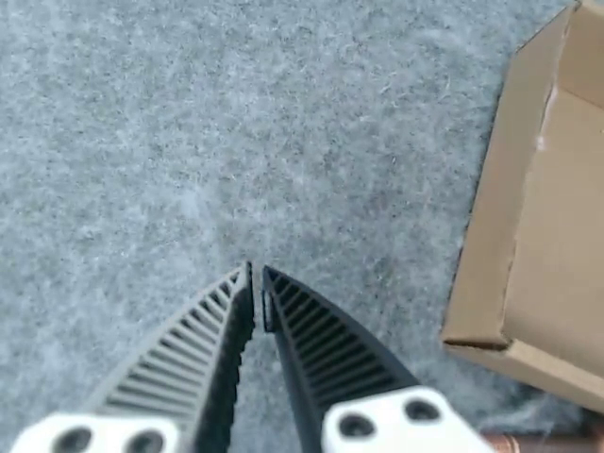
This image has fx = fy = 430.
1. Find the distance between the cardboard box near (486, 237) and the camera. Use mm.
about 162 mm
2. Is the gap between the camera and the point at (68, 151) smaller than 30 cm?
yep
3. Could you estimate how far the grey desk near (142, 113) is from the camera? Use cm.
about 17.6 cm
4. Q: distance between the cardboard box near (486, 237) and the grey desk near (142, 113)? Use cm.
about 14.5 cm
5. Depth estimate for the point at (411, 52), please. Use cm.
about 21.4 cm
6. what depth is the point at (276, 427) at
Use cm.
about 14.9 cm
